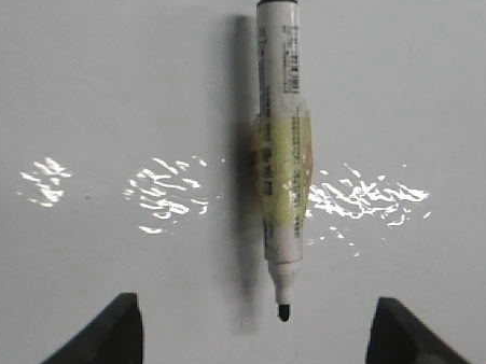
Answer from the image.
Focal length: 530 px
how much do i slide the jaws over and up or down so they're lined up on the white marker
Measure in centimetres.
1.0 centimetres right; 2.2 centimetres up
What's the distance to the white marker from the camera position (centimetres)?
around 20.0 centimetres
